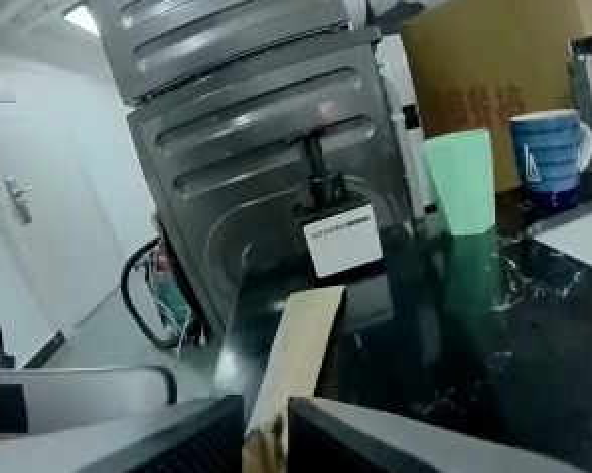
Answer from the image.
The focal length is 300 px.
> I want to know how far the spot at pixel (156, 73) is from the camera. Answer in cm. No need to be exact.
50 cm.
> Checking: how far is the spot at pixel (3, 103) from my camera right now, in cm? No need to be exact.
150 cm.
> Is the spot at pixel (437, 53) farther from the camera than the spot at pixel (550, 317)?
Yes.
